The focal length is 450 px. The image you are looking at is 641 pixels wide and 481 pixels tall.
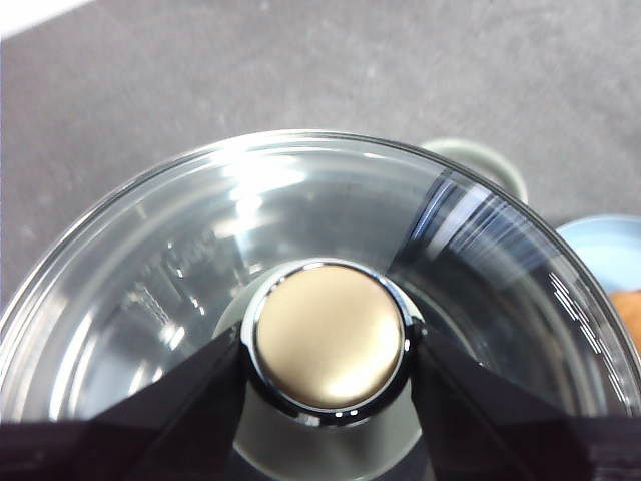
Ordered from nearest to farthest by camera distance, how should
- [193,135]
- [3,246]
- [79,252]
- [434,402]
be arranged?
[434,402] → [79,252] → [3,246] → [193,135]

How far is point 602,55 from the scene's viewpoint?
47.9cm

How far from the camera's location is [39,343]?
0.527 ft

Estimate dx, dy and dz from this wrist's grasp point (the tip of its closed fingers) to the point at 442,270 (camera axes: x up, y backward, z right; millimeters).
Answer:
(14, -64, 50)

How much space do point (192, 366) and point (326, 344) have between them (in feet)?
0.100

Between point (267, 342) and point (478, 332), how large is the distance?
12.0 cm

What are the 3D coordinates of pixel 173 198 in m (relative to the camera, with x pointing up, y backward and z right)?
(0.017, -0.184, -0.062)

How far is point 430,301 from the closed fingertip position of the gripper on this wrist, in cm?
8.4

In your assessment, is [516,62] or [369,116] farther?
[516,62]

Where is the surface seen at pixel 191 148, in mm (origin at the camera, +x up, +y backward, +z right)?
(82, -403, -120)

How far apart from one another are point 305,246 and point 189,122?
0.268m

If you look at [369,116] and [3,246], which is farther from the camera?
[369,116]

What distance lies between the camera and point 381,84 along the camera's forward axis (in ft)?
1.476

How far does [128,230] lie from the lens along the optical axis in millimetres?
178

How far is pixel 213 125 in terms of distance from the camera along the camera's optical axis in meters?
0.416

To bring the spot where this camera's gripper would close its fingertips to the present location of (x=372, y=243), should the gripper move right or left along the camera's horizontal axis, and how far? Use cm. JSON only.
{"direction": "right", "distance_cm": 2.0}

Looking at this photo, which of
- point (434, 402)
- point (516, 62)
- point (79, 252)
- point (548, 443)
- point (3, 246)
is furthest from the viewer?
point (516, 62)

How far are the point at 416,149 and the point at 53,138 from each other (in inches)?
14.13

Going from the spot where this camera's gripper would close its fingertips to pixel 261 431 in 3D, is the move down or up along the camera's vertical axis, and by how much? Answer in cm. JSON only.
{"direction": "down", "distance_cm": 2.2}

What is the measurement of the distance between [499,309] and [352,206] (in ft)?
0.248

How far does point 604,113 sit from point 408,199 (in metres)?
0.352

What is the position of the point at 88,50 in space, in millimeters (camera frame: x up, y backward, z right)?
(193, -461, -241)

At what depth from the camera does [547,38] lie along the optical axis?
490mm

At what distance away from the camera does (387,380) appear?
0.106 meters

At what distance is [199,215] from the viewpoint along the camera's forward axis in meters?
0.189

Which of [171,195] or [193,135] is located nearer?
[171,195]

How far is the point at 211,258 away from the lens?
0.641 ft
